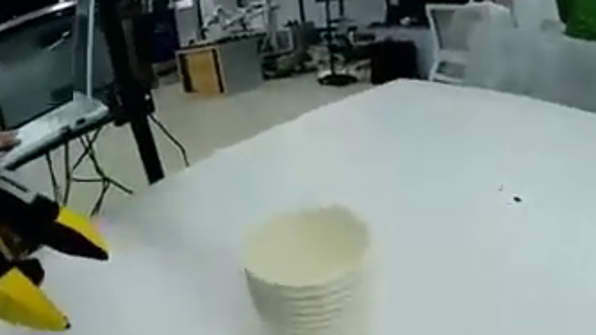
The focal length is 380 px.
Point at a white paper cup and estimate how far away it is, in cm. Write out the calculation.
Location: (307, 255)
Endpoints: (250, 293), (370, 293)
Apparent size = 370 − 250 = 120 px
True size ≈ 6.6 cm
Depth = focal length × true size / apparent size = 380 × 6.6 / 120 = 20.9 cm
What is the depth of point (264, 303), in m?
0.20
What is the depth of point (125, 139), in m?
3.45
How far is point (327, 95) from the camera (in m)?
3.67
